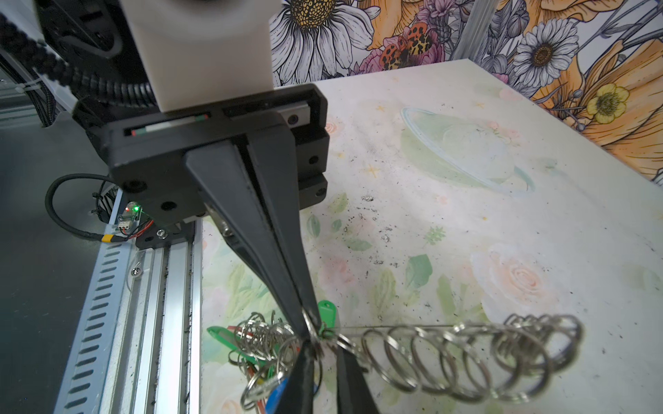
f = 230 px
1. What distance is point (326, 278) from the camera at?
11.3 inches
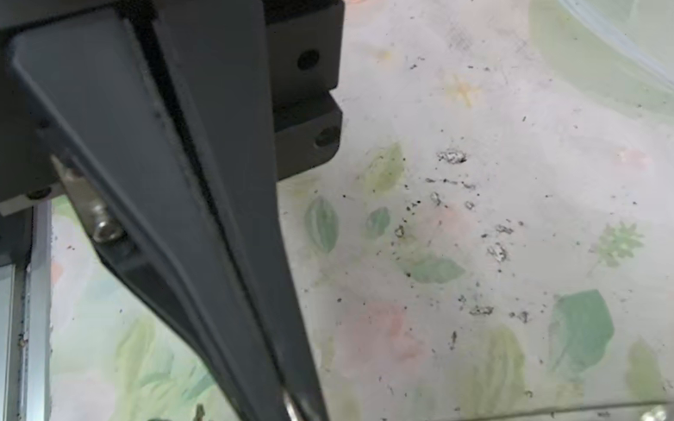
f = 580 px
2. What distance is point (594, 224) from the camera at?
13.3 inches
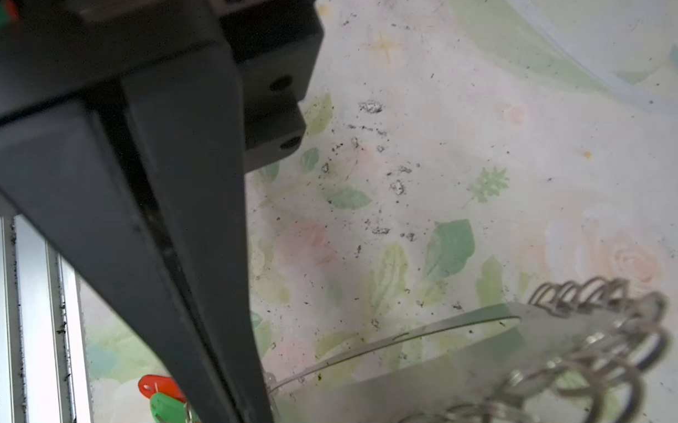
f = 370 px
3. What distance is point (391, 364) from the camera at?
9.6 inches
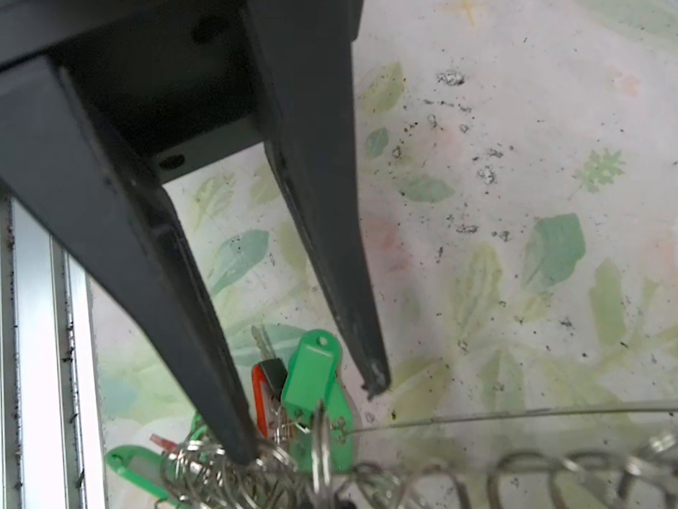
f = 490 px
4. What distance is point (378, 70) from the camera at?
12.8 inches
